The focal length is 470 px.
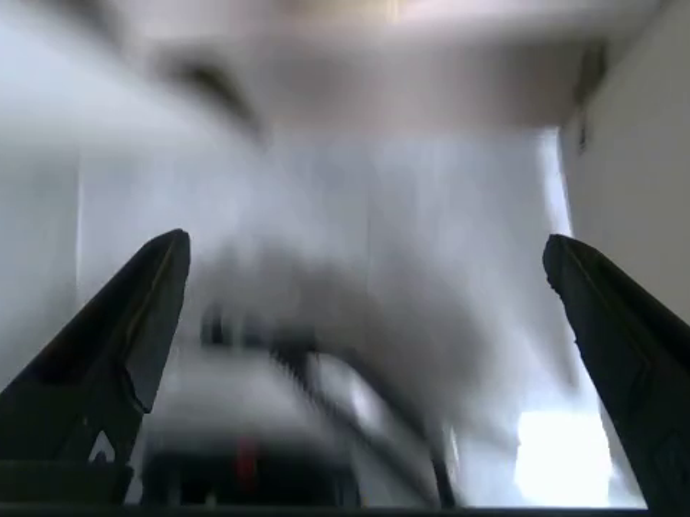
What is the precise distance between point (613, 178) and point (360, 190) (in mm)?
401

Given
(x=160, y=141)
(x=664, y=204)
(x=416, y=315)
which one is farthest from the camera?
(x=416, y=315)

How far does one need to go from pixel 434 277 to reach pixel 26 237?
0.652m

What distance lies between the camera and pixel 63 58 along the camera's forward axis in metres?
0.320

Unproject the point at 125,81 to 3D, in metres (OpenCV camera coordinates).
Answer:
(-0.173, -0.141, 0.367)

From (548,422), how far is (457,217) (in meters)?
0.316

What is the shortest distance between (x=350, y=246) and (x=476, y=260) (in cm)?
19.0

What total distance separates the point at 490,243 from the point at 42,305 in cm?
73.7

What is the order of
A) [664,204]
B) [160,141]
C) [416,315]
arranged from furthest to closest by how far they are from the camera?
[416,315]
[160,141]
[664,204]

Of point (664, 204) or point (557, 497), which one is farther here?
point (557, 497)

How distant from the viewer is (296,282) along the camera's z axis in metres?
0.752

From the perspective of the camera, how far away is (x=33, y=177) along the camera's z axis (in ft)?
2.475

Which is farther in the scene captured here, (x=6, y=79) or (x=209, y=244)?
(x=209, y=244)

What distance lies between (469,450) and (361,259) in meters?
0.322

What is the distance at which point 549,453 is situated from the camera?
66.2 centimetres

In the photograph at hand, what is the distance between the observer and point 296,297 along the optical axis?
29.62 inches

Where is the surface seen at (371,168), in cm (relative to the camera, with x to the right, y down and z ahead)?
(4.1, -13.8, 72.2)

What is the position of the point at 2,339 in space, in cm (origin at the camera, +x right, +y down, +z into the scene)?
(-53.1, 12.6, 71.7)

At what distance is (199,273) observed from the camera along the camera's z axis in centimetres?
79.6

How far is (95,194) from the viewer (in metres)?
0.838

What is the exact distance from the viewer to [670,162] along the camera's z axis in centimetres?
27.6

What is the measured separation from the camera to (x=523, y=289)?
670 mm

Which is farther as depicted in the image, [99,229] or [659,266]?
[99,229]
